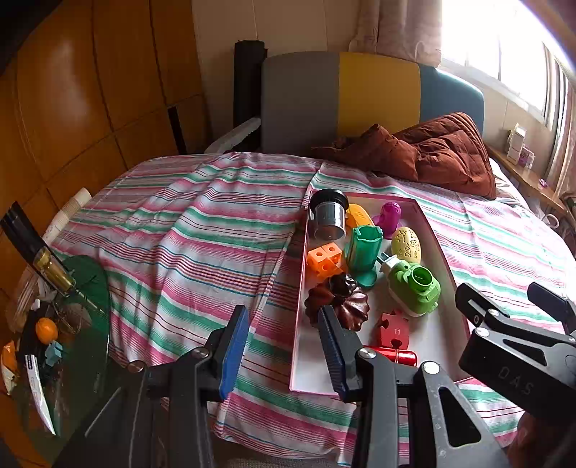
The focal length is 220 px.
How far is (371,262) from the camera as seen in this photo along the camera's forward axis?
0.827 ft

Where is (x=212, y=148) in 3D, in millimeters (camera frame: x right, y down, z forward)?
(-257, -374, 712)

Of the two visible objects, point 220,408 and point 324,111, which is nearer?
point 220,408

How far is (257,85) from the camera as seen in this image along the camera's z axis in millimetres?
891

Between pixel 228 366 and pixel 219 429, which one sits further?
pixel 219 429

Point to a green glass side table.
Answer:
(68,317)

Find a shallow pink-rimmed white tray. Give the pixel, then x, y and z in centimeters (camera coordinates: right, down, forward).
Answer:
[435,246], at (21.6, -0.8, 26.1)

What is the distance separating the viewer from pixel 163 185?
1.654 feet

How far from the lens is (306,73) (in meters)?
0.770

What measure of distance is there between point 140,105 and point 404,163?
1.126 meters

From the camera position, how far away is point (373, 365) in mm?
68

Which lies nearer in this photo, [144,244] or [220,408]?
[220,408]

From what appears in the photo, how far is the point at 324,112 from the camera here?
85.3 centimetres

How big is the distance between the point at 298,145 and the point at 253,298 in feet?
3.089

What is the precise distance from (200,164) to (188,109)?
858 mm

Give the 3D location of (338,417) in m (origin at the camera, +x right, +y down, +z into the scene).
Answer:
(0.052, 0.153, 0.158)

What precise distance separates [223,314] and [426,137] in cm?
74.6

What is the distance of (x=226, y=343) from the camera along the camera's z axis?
0.279 feet

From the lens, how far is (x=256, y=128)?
3.131 feet
